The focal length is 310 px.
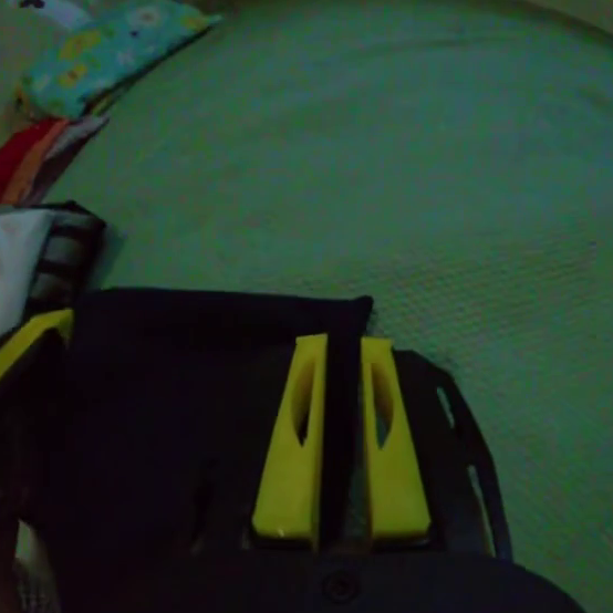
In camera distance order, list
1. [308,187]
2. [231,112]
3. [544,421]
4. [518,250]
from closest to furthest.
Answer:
1. [544,421]
2. [518,250]
3. [308,187]
4. [231,112]

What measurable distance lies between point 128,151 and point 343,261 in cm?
46.5

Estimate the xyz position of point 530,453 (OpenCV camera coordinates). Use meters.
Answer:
(0.143, 0.091, 0.148)

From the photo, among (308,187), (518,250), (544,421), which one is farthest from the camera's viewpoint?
(308,187)

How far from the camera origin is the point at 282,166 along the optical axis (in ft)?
1.041

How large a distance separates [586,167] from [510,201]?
0.444 feet

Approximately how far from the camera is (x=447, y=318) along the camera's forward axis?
20.3 centimetres

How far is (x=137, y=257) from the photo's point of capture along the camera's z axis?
32.0 cm

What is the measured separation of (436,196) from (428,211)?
21 millimetres

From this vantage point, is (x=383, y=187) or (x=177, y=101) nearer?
(x=383, y=187)

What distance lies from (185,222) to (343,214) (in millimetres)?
170

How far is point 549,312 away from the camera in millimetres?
184

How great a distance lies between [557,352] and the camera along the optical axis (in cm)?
17.0

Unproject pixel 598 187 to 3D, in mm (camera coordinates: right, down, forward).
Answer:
(293, -140, 219)

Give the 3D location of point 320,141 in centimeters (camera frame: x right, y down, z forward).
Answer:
(1.1, -18.4, 32.3)

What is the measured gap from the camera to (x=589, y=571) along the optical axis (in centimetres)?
9.5

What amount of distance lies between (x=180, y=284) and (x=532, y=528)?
1.120ft

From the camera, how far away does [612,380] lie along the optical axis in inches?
5.80

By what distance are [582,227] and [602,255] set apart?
0.105 ft

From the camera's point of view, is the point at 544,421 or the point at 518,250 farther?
the point at 518,250

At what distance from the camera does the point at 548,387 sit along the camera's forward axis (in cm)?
16.2

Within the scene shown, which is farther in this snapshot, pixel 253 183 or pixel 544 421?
pixel 253 183

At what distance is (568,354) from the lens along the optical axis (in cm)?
16.6
